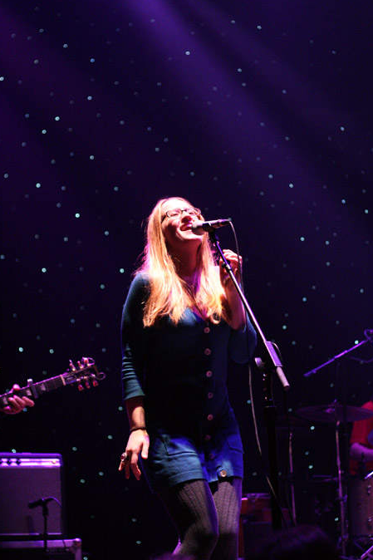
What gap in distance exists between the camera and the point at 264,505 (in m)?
6.41

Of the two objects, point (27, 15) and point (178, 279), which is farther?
point (27, 15)

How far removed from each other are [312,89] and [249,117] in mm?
744

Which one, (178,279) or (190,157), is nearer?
(178,279)

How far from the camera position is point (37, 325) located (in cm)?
626

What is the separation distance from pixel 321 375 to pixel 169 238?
4.51m

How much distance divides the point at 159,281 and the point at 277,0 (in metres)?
4.89

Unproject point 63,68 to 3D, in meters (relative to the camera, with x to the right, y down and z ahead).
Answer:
(-1.11, -1.92, 6.61)

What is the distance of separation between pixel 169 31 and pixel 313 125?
1.72m

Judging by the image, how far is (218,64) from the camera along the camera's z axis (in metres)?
7.08

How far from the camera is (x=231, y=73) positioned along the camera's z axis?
7116 millimetres

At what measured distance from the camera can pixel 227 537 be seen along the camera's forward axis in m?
2.76

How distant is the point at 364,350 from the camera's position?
24.8 ft

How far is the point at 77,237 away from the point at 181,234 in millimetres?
3394

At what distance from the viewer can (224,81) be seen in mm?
7097

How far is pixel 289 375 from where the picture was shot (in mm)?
7185

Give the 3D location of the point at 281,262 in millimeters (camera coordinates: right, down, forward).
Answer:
(940, -169, 7209)

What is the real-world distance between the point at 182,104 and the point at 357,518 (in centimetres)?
416

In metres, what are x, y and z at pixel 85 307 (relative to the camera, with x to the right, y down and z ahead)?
(-0.89, 0.24, 6.39)

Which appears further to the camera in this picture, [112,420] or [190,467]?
[112,420]

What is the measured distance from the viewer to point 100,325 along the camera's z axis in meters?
6.41
